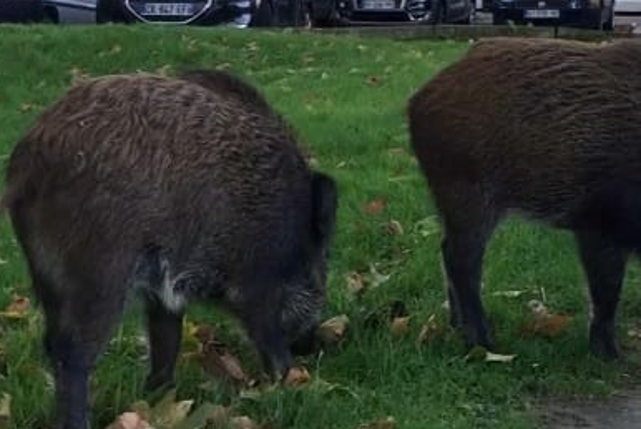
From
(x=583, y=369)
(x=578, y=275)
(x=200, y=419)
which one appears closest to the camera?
(x=200, y=419)

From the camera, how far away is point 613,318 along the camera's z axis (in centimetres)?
654

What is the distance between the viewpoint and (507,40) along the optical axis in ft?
22.3

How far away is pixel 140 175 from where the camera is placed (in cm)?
500

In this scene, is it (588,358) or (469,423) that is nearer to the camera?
(469,423)

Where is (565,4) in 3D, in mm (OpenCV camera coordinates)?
(4254, -3650, 28783)

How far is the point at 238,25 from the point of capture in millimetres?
21271

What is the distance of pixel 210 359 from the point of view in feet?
19.8

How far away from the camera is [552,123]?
6347 mm

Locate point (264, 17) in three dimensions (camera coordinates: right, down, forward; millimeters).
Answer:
(-728, -2578, 21856)

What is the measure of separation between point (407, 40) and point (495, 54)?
573 inches

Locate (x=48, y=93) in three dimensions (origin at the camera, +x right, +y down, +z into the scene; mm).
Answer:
(-2425, -1076, 14973)

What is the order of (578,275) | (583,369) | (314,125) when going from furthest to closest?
1. (314,125)
2. (578,275)
3. (583,369)

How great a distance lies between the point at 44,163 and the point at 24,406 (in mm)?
848

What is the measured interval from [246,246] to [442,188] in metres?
1.31

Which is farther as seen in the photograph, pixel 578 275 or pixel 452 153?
pixel 578 275

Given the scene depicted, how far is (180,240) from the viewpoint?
16.8 feet

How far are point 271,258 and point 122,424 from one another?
0.83m

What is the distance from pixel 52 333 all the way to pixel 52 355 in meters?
0.07

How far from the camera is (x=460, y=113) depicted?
6.43 metres

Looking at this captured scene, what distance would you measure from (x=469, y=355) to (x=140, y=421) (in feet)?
5.28

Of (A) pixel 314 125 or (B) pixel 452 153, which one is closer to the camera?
(B) pixel 452 153

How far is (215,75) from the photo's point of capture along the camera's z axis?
5781 mm
